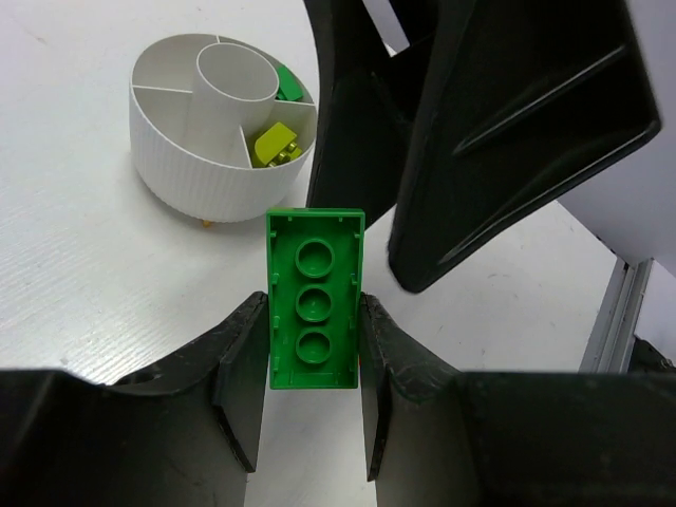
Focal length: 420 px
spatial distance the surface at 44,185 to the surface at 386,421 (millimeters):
360
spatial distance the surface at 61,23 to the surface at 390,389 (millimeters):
517
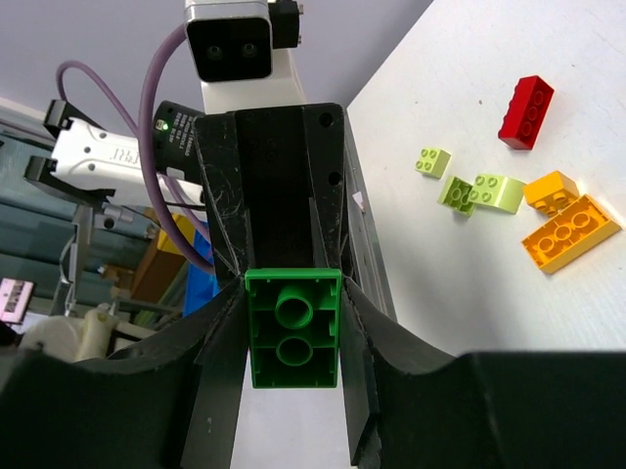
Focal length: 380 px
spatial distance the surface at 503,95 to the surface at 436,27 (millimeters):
210
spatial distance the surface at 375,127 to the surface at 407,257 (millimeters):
259
